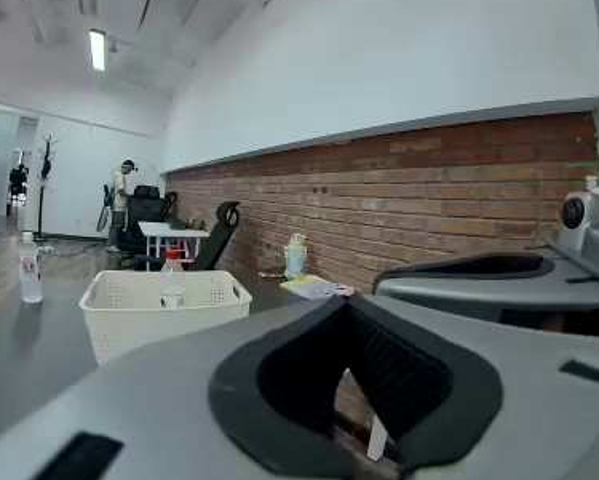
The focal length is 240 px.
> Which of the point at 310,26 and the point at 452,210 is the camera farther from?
The point at 310,26.
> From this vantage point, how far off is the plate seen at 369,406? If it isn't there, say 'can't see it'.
can't see it
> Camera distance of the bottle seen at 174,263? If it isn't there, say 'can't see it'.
582 millimetres.
